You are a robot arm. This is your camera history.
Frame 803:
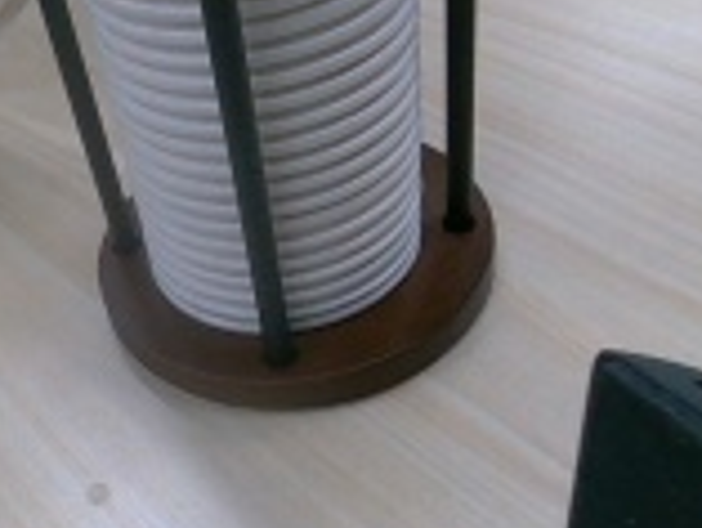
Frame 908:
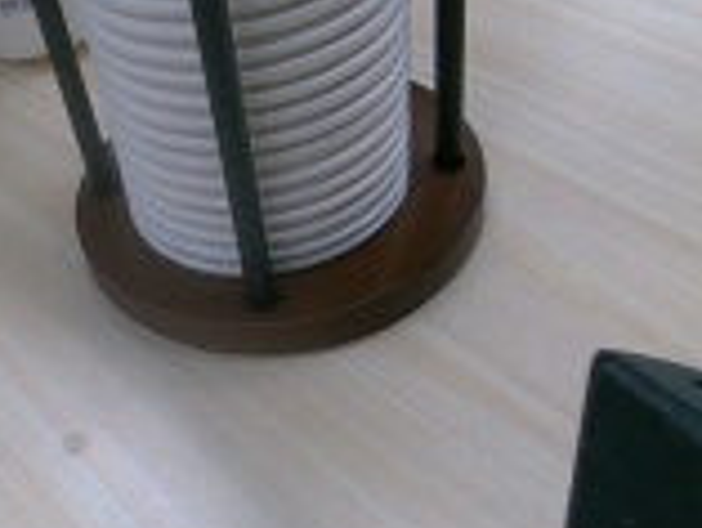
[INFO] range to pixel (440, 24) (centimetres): 23.4
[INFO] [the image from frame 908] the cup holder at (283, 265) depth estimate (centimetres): 23.3
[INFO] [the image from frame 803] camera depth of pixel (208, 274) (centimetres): 23.4
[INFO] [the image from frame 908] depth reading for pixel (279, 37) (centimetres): 19.6
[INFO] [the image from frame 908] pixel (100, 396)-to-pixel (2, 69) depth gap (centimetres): 10.6
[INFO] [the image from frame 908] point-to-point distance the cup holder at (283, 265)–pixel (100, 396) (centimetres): 5.4
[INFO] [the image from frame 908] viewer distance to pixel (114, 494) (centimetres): 20.8
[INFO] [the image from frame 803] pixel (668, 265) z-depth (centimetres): 27.2
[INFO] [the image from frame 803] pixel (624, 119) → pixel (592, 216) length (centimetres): 4.5
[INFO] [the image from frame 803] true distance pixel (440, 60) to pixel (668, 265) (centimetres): 11.5
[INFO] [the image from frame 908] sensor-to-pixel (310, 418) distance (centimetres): 22.1
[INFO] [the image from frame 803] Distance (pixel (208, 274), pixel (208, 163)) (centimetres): 3.3
